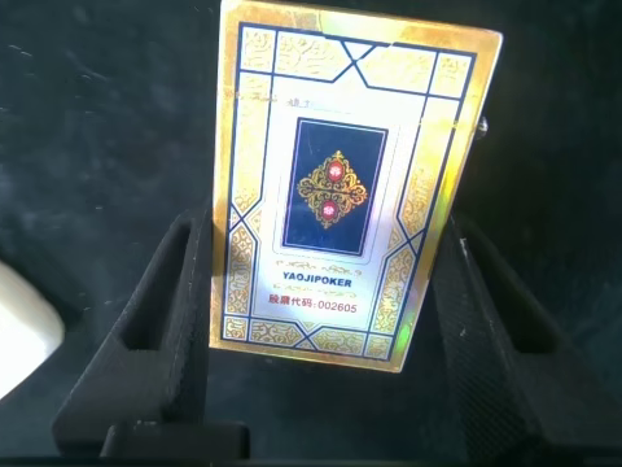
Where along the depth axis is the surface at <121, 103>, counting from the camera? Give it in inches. 4.6
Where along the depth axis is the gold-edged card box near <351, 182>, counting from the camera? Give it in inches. 4.5
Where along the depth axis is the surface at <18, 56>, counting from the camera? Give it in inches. 4.4
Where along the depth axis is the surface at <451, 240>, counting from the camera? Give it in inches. 4.6
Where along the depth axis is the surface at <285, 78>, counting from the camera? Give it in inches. 4.1
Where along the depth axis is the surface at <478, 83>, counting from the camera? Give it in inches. 4.0
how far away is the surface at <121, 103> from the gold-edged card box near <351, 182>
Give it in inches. 2.7
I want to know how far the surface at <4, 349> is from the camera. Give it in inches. 5.1
